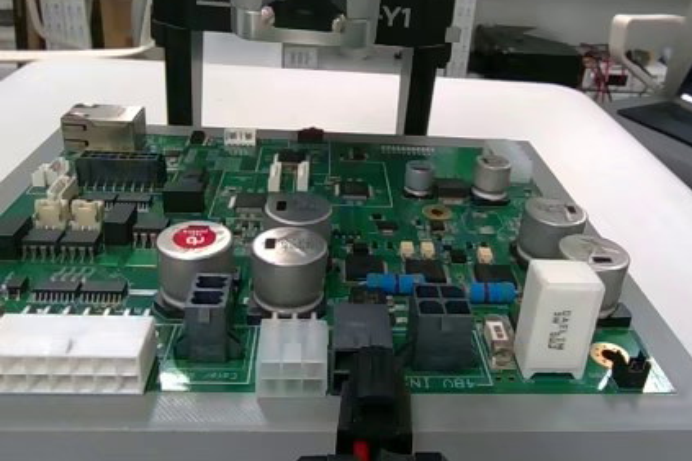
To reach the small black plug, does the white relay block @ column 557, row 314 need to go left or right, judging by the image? left
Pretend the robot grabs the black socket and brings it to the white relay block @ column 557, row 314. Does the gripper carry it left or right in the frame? right
